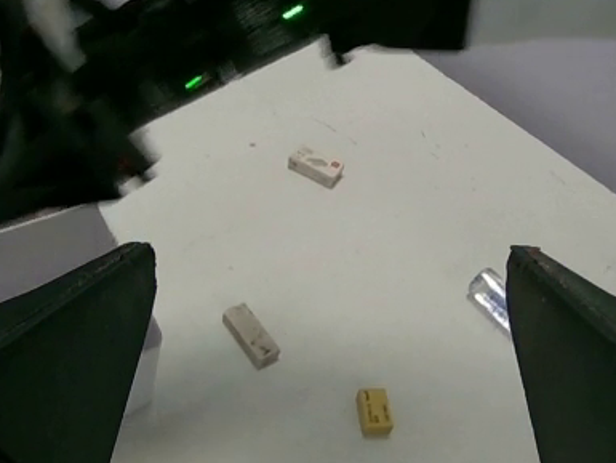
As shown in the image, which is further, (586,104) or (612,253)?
(586,104)

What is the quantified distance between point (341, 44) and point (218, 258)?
33.0 cm

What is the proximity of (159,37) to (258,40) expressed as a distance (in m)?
0.045

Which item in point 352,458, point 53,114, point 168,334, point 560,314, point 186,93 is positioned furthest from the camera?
point 168,334

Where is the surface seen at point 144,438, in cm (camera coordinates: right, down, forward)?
(-11.1, 14.1, 44.7)

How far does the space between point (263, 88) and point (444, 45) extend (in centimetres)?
53.2

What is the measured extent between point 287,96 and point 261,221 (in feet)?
0.779

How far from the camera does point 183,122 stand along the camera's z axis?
2.332 feet

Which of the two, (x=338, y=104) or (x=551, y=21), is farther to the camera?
(x=338, y=104)

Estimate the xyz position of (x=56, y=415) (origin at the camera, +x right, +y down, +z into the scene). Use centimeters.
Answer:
(-4.1, 3.0, 10.7)

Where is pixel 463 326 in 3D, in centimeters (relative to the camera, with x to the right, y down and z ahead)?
(14.4, 8.7, 58.2)

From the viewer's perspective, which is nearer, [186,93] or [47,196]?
[186,93]

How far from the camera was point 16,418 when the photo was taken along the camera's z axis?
95mm

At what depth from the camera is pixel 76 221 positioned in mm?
432

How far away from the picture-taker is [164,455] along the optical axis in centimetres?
44.2

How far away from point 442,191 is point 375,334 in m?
0.238

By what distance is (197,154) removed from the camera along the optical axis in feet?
2.218

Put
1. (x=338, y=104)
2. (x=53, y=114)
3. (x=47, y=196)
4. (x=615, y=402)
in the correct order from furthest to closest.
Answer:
(x=338, y=104) → (x=47, y=196) → (x=53, y=114) → (x=615, y=402)

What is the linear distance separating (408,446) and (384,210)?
0.878 feet

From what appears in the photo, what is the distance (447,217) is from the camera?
0.693m

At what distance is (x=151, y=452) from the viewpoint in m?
0.441

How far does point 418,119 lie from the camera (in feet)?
2.718

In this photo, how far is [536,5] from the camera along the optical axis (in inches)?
10.75
